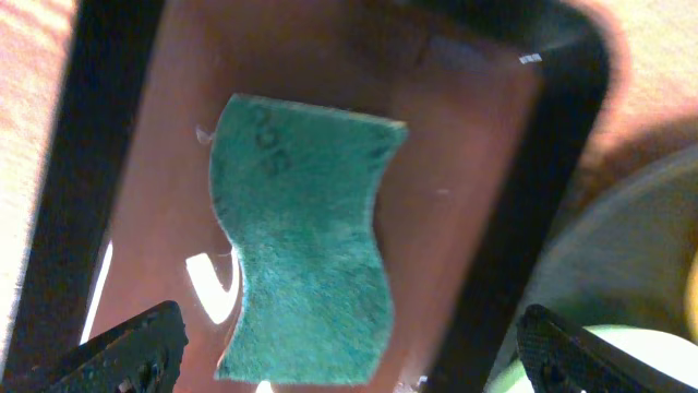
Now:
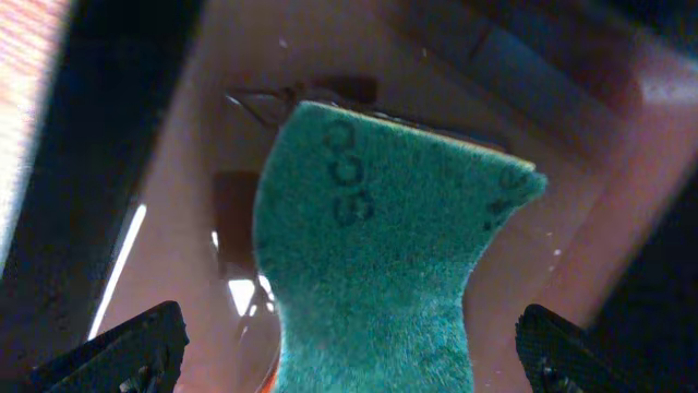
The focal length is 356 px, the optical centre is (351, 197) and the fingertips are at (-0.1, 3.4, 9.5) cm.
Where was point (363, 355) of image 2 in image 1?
[300, 271]
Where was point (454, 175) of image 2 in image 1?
[340, 134]
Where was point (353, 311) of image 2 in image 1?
[287, 238]
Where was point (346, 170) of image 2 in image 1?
[267, 138]
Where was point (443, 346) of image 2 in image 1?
[361, 263]
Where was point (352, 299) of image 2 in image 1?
[285, 229]
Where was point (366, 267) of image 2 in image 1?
[291, 204]
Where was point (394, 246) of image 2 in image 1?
[308, 187]
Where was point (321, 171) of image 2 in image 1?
[250, 141]
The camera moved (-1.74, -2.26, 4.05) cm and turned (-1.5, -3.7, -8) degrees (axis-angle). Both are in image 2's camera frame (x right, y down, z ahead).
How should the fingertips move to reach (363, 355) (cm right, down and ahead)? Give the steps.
Match in image 1: (300, 271)
Lens distortion: small
Corrected for the turn = (300, 271) rotated by (1.5, 3.7, 8) degrees = (314, 255)
Disparity in y = 255 - 355 = -100 px
Pixels from centre = 255 - 197 = 58 px
Depth = (focal length * move down - pixels from centre * move ahead) / disparity = (356 * (-2.26) - 58 * 4.05) / (-100) = (-804.56 - 234.9) / (-100) = -1039.46 / (-100) = 10.4 cm
Right of the camera = (x - centre x) * depth / focal length = (363 - 351) * 10.4 / 356 = 0.4 cm
Down from the camera = (y - centre y) * depth / focal length = (355 - 197) * 10.4 / 356 = 4.6 cm
Offset = (right, down, depth) - fingertips = (0.4, 4.6, 10.4) - (-0.1, 3.4, 9.5) = (0.5, 1.2, 0.9) cm
Between the fingers? maybe
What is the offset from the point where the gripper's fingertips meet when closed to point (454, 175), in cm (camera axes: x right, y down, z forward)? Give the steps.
Match in image 1: (340, 134)
Lens distortion: small
Corrected for the turn = (340, 134) rotated by (1.5, 3.7, 8) degrees = (373, 125)
Disparity in x = 373 - 454 = -81 px
Pixels from centre = 373 - 351 = 22 px
Depth = (focal length * move right - pixels from centre * move ahead) / disparity = (356 * (-1.74) - 22 * 4.05) / (-81) = (-619.44 - 89.1) / (-81) = -708.54 / (-81) = 8.7 cm
Right of the camera = (x - centre x) * depth / focal length = (454 - 351) * 8.7 / 356 = 2.5 cm
Down from the camera = (y - centre y) * depth / focal length = (175 - 197) * 8.7 / 356 = -0.5 cm
Offset = (right, down, depth) - fingertips = (2.5, -0.5, 8.7) - (-0.1, 3.4, 9.5) = (2.6, -3.9, -0.8) cm
Between the fingers? no
